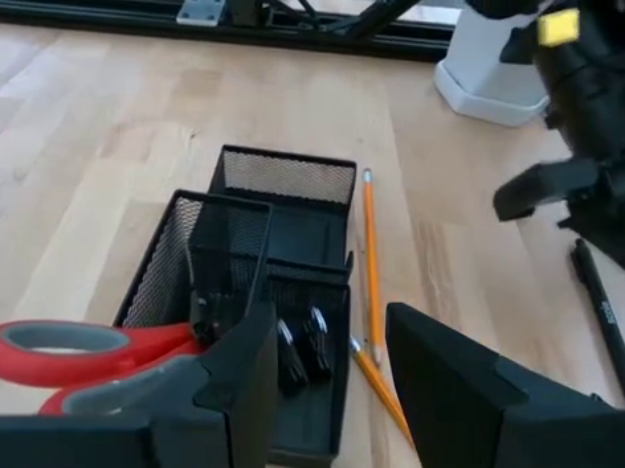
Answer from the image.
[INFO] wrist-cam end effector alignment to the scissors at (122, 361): Left by 6.8 centimetres, then down by 3.4 centimetres
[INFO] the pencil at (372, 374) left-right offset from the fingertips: Right by 4.1 centimetres
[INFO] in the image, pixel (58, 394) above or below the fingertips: Below
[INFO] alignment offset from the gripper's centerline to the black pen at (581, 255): Right by 22.1 centimetres, then down by 7.0 centimetres
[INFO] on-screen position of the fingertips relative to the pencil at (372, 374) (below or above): Above
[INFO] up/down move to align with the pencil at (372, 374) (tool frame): Down by 11.4 centimetres
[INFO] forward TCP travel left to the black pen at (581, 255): 21.8 centimetres
